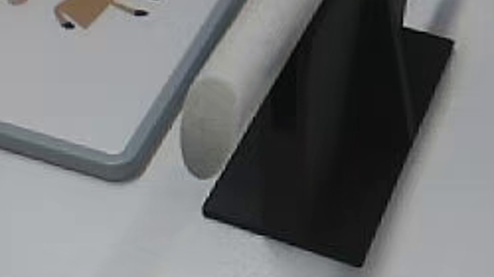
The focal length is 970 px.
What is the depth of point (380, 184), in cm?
45.1
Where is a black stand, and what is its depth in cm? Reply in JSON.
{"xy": [311, 173], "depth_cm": 40.8}
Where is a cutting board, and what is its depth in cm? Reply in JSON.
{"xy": [66, 58], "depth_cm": 49.5}
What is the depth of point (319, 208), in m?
0.44
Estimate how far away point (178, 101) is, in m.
0.48
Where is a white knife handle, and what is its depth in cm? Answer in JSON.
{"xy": [228, 92], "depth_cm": 28.4}
